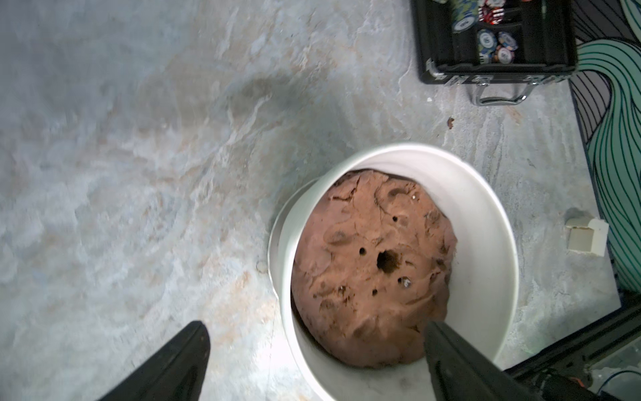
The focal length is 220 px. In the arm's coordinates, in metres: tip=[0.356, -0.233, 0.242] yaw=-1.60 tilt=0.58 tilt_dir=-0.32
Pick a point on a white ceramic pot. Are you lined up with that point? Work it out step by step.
White ceramic pot: at (499, 243)
Where the gripper would land: (294, 271)
Offset right in the picture ≈ 0.177 m
Offset up in the picture ≈ 0.025 m
Picture right, in the arm's axes = (cos(yaw), sin(yaw)) = (cos(-1.60), sin(-1.60)) = (-0.029, -1.000)
Picture up, in the arm's axes = (-sin(yaw), cos(yaw)) = (1.000, -0.029)
Move = offset right × picture right + offset up × picture up = 0.177 × (-0.029, -1.000) + 0.025 × (1.000, -0.029) = (0.020, -0.178) m
Target = tip + move = (0.356, -0.233) + (0.020, -0.178) = (0.376, -0.411) m
Distance to move = √(0.020² + (-0.178)²) = 0.179 m
Lined up (within 0.02 m)? 0.179 ≥ 0.02, so no
